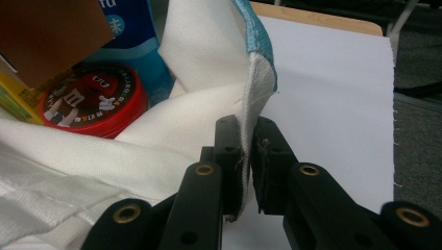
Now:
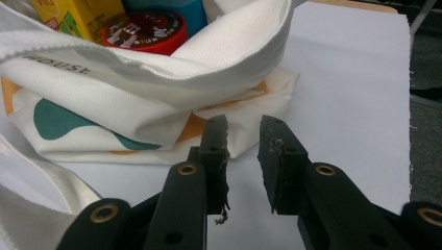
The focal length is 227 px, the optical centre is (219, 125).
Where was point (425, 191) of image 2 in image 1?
[413, 192]
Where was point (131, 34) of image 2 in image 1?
[72, 107]
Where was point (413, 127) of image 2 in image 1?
[398, 129]
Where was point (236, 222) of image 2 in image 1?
out of view
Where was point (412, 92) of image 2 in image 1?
[398, 92]
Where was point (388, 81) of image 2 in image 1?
[372, 124]
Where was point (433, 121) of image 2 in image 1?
[419, 120]
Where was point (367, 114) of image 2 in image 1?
[350, 168]
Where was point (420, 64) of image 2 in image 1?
[406, 61]
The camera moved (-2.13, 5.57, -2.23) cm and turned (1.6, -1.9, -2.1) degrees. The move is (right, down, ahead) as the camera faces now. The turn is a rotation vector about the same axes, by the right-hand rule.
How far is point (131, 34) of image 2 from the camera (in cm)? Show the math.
Match in image 1: (72, 107)
Lens distortion: small
With the camera's turn undone = (72, 107) rotated by (-1.6, 1.9, 2.1) degrees = (83, 109)
Shift in y = 109 - 34 = 75 px
Pixels from centre = 109 - 125 = -16 px
Depth = (focal length * move down - pixels from centre * move ahead) / shift = (227 * 5.57 - (-16) * (-2.23)) / 75 = (1264.39 - 35.68) / 75 = 1228.71 / 75 = 16.4 cm
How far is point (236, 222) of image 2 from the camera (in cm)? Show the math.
Match in image 1: out of view, so can't triangulate
Depth: about 14.9 cm
